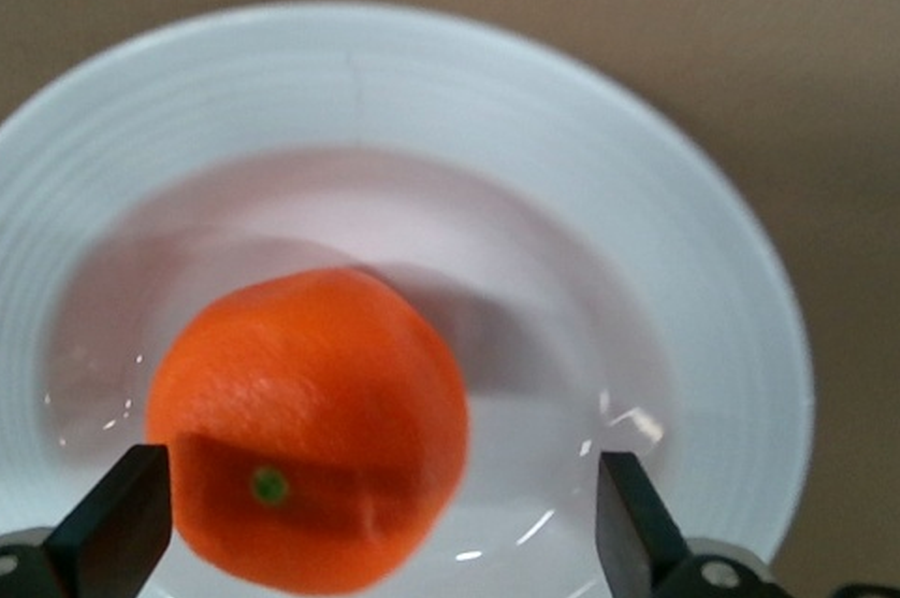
Query: Quick one: the orange at 309,425 narrower than 5 cm? (yes/no)
Result: no
Query: Tell me whether the orange at 309,425 needs to go down or up in the image to reach the plate at 706,266.
Result: up
Query: Direction check: does moving the plate at 706,266 to the orange at 309,425 mean going left or right in the image?
Result: left
